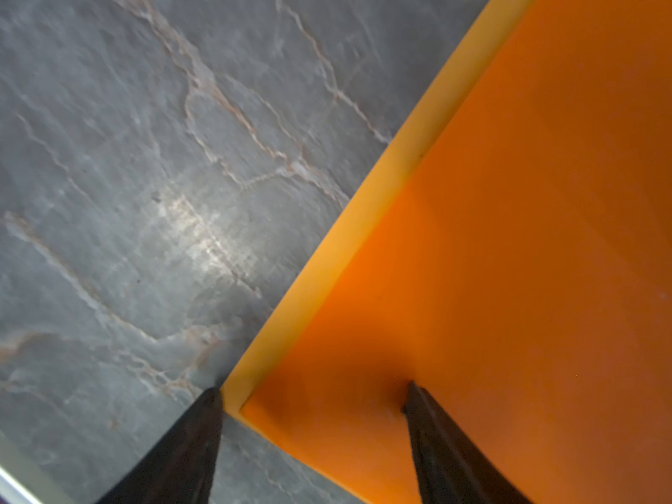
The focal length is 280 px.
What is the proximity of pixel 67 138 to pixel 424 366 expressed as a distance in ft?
0.418

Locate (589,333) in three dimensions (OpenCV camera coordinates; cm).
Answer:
(8.1, 2.4, 9.9)

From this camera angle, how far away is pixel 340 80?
77 mm

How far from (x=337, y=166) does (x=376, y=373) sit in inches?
2.54

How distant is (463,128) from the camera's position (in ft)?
0.270

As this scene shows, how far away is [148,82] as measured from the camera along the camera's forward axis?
0.074 m

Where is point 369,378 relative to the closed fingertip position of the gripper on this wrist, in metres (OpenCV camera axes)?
(0.020, -0.008, 0.002)

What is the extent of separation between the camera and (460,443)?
0.071m

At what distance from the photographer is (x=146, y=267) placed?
0.277 ft

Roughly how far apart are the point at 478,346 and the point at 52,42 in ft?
0.496

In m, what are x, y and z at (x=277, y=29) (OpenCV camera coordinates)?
(-0.016, -0.056, 0.073)

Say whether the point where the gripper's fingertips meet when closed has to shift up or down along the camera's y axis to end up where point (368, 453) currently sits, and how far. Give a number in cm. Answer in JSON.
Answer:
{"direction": "down", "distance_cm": 1.9}

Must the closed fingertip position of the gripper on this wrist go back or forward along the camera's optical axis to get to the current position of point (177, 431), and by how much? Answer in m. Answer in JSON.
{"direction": "back", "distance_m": 0.024}

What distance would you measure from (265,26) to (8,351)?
5.01 inches

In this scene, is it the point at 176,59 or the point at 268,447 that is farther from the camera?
the point at 268,447

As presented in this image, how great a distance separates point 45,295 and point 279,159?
0.086 meters

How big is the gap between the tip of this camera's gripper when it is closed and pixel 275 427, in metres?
0.016

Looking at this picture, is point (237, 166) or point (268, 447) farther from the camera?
point (268, 447)

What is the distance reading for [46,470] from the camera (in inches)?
3.84

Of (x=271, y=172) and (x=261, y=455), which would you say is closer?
(x=271, y=172)

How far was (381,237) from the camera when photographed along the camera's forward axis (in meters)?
0.088

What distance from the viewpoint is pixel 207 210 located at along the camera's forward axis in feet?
0.269

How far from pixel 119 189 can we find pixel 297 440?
0.097 m

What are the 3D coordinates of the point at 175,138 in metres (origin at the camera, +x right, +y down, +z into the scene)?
(-0.046, -0.031, 0.077)

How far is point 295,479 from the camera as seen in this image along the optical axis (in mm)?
105
